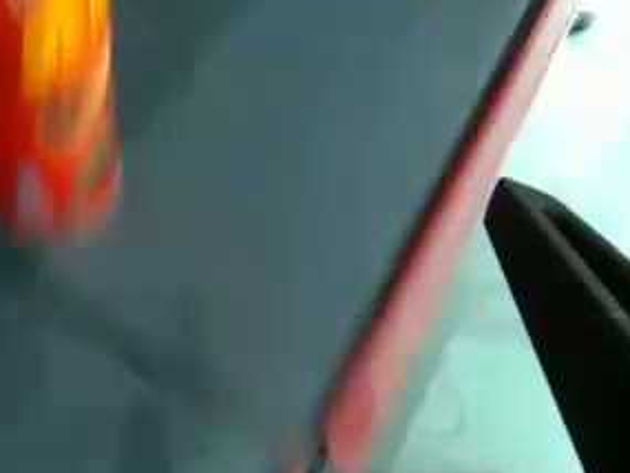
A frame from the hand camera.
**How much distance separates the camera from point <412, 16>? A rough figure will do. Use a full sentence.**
The camera is separated from point <412, 16> by 43 cm.

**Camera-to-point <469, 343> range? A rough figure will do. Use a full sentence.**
The distance between the lens and point <469, 343> is 143 cm.

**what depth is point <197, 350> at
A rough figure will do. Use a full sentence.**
The camera is separated from point <197, 350> by 31 cm.

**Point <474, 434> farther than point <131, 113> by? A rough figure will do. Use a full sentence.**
The offset in depth of point <474, 434> relative to point <131, 113> is 99 cm.

